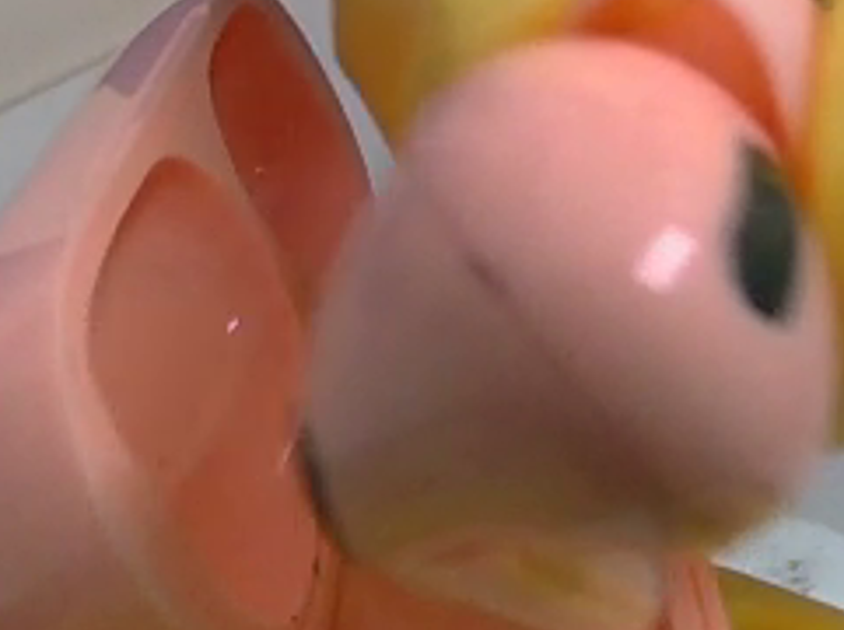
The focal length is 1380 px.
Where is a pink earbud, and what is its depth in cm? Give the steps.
Position in the image: (576, 316)
Edges: (376, 200), (835, 353)
Size in pixels = √((835 - 376)² + (353 - 200)²) = 484 px
Real size ≈ 1.5 cm
Distance from the camera = focal length · real size / size in pixels = 1380 · 1.5 / 484 = 4.3 cm
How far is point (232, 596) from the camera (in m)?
0.062
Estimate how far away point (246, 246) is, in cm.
8.1
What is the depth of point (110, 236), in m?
0.065
